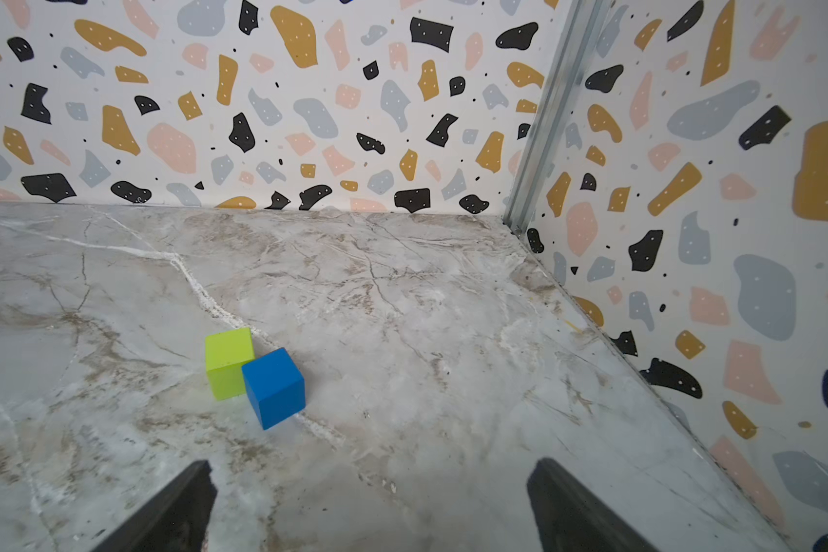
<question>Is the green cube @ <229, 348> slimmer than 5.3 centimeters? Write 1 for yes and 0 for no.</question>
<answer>1</answer>
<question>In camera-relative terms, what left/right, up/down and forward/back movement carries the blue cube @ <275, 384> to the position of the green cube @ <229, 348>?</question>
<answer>Left 3.6 centimeters, up 1.8 centimeters and forward 1.9 centimeters.</answer>
